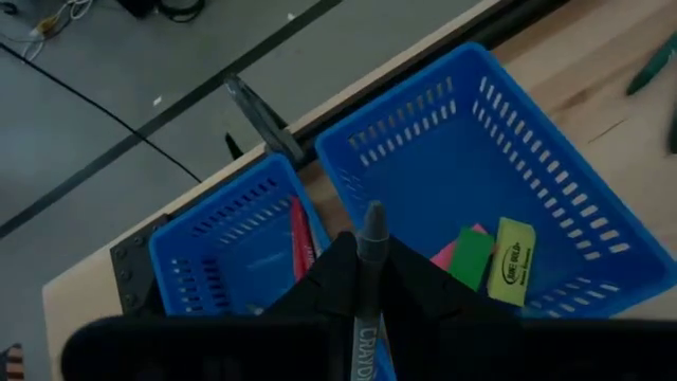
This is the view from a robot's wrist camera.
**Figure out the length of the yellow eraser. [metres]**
approx. 0.047 m

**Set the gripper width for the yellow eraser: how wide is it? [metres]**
approx. 0.021 m

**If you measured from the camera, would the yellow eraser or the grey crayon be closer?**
the grey crayon

